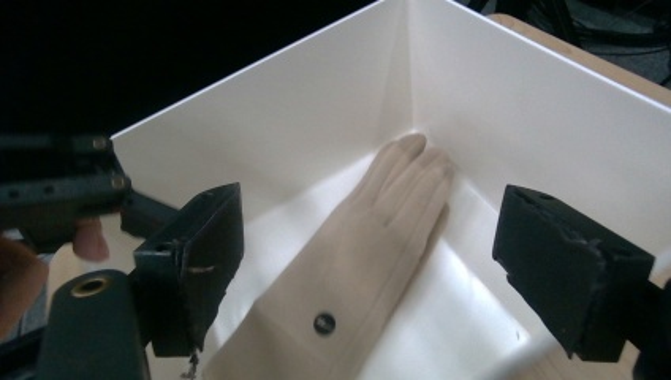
1. Camera distance of the beige glove at pixel (364, 244), in meters? Digits only.
0.247
2. Assess if the surface at (643, 220) is at a larger distance from the camera than the surface at (513, 320).
nope
3. The surface at (504, 105) is how far from the camera, in meters? Digits only.
0.211
4. From the surface at (68, 269), how far is the beige glove at pixel (364, 244), in meters? Digits only.
0.294
5. How far off is the surface at (326, 211) from whoever took this picture, in meters? Digits only.
0.313
6. How far do you reckon the surface at (285, 357) is from the surface at (643, 220), in meters? Digits only.
0.217
